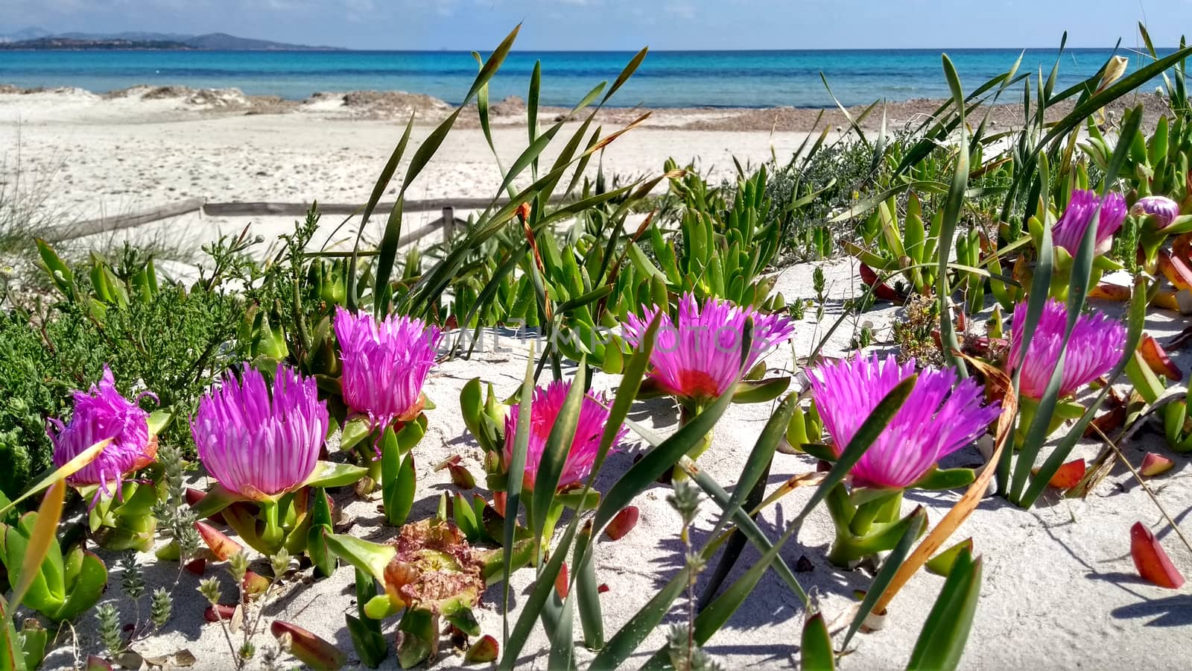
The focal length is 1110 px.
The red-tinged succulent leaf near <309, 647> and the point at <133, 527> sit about 0.135 m from each other.
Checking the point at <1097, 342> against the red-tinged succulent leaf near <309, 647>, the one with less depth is the red-tinged succulent leaf near <309, 647>.
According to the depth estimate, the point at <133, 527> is 0.537 m from the camera.
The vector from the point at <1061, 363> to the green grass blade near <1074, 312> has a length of 0.045 m.
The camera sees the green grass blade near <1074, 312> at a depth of 0.486 m.
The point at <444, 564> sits 0.478 m from the camera.
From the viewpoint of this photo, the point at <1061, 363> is 0.524 m away.
